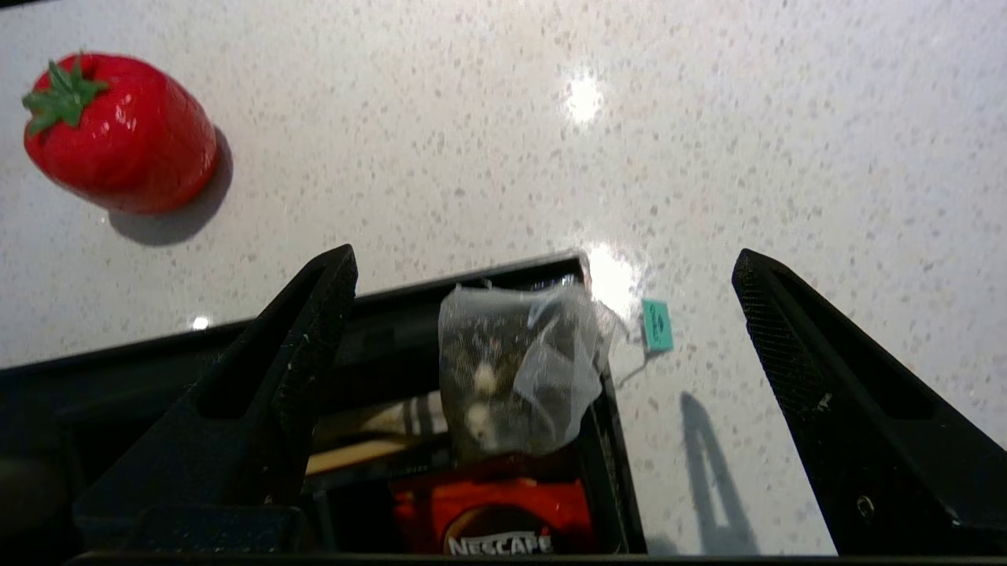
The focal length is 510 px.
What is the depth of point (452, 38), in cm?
27.9
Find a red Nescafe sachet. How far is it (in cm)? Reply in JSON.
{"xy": [496, 527], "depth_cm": 14.2}
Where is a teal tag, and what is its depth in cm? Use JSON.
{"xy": [657, 325], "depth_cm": 22.4}
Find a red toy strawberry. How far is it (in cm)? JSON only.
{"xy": [118, 130], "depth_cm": 22.6}
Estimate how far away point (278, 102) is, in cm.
29.0
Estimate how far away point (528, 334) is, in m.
0.126
